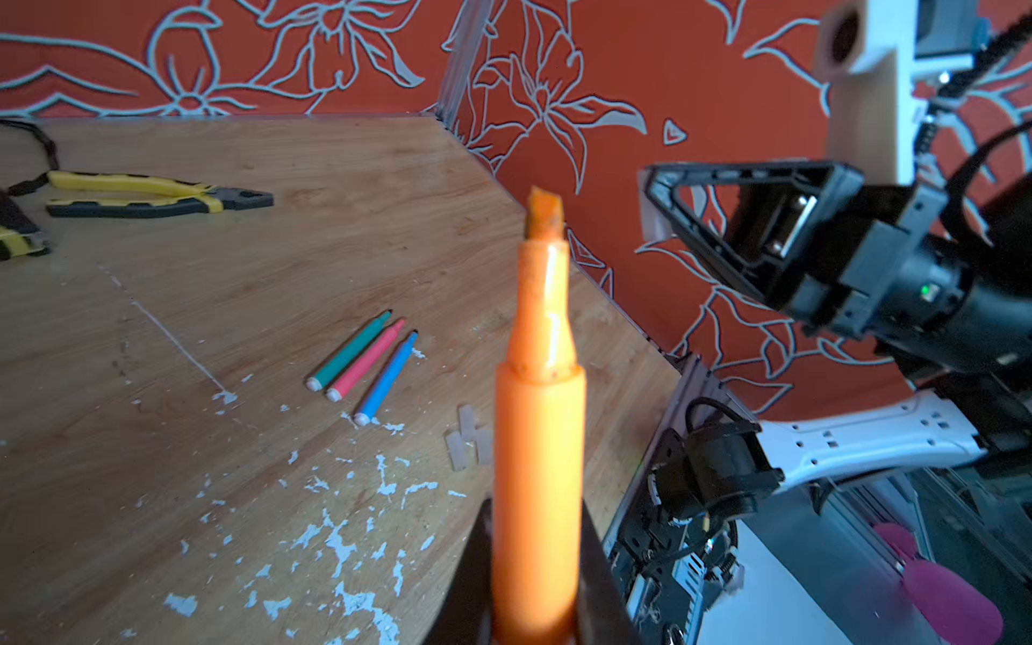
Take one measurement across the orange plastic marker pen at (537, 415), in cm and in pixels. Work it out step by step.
Physical size ≈ 1.5 cm
Opposite edges: (496, 415), (584, 417)
Size in the image = √((584 − 496)² + (417 − 415)²) = 88 px
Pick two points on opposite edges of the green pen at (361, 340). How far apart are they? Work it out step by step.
Physical size ≈ 11.7 cm
Opposite edges: (309, 389), (391, 314)
Size in the image = √((391 − 309)² + (389 − 314)²) = 111 px
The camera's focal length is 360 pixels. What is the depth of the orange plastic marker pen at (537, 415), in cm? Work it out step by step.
Distance = focal length × physical size / size in the image = 360 × 1.5 / 88 = 6.1 cm
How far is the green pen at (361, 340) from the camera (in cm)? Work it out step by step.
Distance = focal length × physical size / size in the image = 360 × 11.7 / 111 = 37.9 cm
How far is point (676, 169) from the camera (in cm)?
18.4
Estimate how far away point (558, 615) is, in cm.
6.1
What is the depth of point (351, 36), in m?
0.582
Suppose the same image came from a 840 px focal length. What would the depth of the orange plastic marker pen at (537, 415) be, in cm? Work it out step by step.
Distance = focal length × physical size / size in the image = 840 × 1.5 / 88 = 14.3 cm
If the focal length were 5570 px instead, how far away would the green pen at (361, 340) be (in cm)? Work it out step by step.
Distance = focal length × physical size / size in the image = 5570 × 11.7 / 111 = 587.1 cm
